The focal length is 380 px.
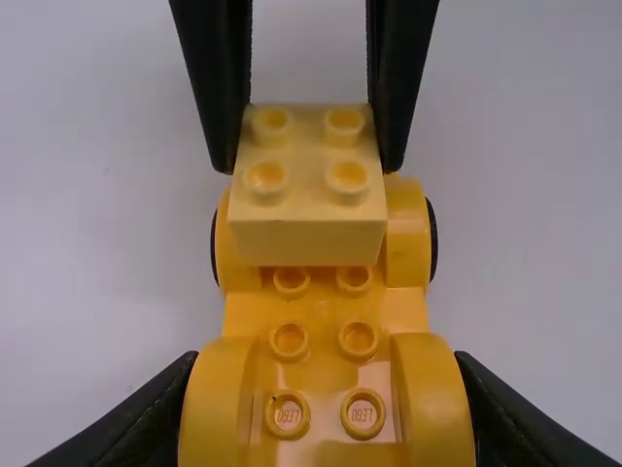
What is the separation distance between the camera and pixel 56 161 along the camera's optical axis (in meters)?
0.160

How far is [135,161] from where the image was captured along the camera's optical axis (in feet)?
0.517

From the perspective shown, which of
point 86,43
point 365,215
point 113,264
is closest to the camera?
point 365,215

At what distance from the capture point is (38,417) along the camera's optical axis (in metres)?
0.103

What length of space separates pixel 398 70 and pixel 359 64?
127mm

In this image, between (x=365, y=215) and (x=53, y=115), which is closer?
(x=365, y=215)

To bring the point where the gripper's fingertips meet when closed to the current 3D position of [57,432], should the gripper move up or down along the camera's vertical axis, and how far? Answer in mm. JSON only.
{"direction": "down", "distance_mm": 18}

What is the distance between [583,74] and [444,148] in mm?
88

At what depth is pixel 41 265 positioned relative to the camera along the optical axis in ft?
0.429

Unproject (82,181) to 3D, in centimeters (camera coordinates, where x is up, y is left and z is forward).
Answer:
(2.3, 9.6, 15.2)

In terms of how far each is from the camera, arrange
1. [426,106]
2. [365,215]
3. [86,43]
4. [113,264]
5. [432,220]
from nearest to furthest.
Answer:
1. [365,215]
2. [432,220]
3. [113,264]
4. [426,106]
5. [86,43]

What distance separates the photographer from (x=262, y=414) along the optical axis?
0.276ft

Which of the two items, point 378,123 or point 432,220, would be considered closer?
point 378,123

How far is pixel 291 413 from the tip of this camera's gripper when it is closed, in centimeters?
1.3

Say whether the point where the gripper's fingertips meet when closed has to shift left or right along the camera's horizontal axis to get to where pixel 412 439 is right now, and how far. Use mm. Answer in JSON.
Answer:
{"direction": "right", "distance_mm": 17}

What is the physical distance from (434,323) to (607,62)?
166mm

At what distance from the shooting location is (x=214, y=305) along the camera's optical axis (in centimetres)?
11.9

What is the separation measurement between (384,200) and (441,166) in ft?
0.260

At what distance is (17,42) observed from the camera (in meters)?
0.218

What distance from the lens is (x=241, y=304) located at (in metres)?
0.100

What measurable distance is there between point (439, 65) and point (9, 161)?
201 mm

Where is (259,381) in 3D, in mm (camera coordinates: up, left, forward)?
(-34, 14, 88)

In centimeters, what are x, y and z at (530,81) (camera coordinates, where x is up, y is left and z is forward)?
(7.3, -9.9, 17.6)

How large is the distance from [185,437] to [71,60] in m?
0.218

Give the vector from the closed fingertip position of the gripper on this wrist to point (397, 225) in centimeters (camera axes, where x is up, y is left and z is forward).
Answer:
(3.8, -1.9, 0.3)

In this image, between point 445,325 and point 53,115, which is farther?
point 53,115

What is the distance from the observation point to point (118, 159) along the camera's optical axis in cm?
15.9
